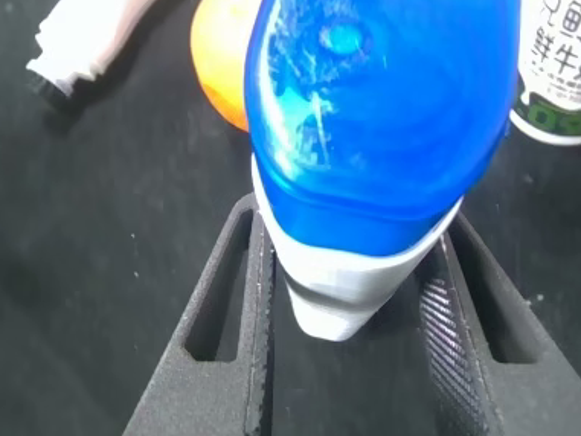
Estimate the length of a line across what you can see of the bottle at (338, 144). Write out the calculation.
Physical size ≈ 2.9 cm
Opposite edges: (253, 144), (496, 144)
Size in pixels = 496 - 253 = 243 px
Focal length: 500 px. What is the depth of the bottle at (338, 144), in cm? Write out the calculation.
Depth = focal length * physical size / size in pixels = 500 * 2.9 / 243 = 6.0 cm
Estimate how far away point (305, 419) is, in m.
0.22
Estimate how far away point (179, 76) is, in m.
0.29
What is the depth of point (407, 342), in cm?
21.8
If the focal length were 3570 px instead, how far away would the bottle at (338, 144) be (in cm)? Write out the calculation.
Depth = focal length * physical size / size in pixels = 3570 * 2.9 / 243 = 42.6 cm
